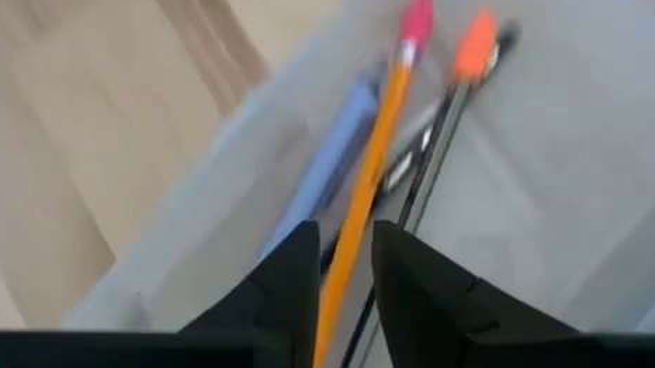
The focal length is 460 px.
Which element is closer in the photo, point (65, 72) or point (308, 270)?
point (308, 270)

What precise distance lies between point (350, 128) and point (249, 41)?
56mm

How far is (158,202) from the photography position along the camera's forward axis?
7.07 inches

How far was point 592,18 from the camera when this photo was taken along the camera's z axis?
0.176 metres

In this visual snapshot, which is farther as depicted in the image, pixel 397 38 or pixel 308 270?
pixel 397 38

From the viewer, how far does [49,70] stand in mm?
183

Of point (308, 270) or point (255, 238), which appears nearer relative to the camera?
point (308, 270)

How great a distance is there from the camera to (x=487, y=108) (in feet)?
0.566

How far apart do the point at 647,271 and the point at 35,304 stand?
23.1cm

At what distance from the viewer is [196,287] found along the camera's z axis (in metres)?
0.177

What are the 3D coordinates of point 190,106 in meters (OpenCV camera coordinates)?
(-0.056, -0.032, 0.180)

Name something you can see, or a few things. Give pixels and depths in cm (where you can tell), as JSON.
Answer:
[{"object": "blue pen", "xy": [326, 165], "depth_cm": 16.7}, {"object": "orange pencil", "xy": [371, 186], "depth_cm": 16.3}, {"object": "clear plastic box", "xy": [579, 186]}]

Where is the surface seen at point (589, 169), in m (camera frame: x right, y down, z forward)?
(0.094, -0.006, 0.170)

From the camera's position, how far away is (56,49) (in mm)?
183

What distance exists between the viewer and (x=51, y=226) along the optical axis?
181 mm

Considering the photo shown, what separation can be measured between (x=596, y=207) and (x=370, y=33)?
0.105 m

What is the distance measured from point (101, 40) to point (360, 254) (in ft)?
0.452

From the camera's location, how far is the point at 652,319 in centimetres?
16.5
